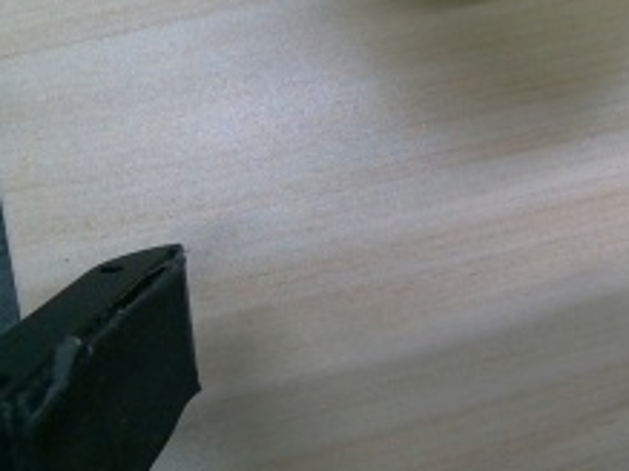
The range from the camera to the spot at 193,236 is 11.7 cm.
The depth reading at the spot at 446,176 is 11.3 cm.
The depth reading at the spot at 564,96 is 11.3 cm.
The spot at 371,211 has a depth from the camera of 11.4 cm.
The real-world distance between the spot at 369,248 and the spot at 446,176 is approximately 2.0 cm.
